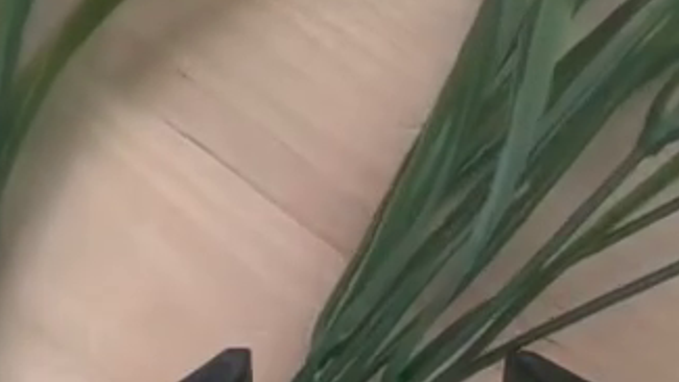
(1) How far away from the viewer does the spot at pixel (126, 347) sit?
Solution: Approx. 0.126 metres
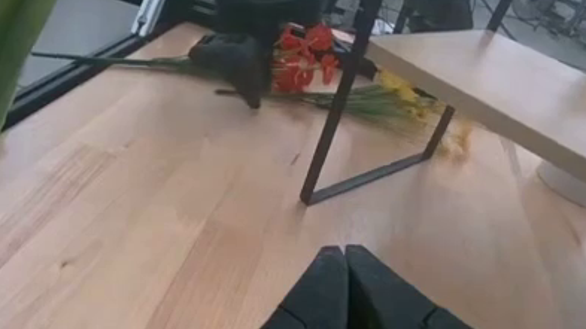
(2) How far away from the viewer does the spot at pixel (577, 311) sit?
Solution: Approx. 0.381 metres
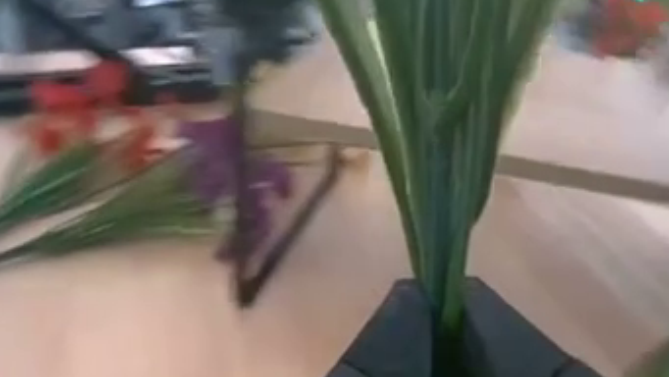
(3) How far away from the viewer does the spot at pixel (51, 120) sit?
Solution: Approx. 0.602 metres
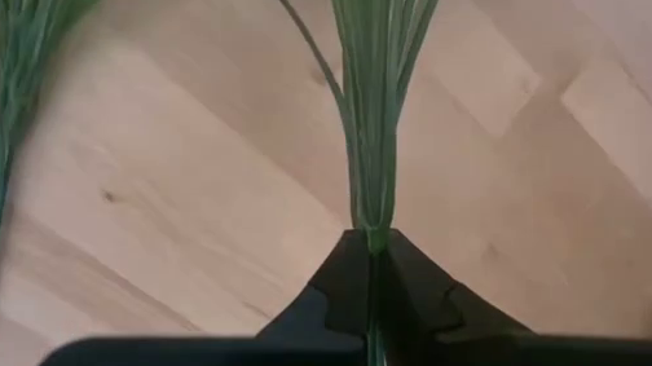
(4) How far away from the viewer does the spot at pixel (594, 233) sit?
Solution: Approx. 0.280 metres
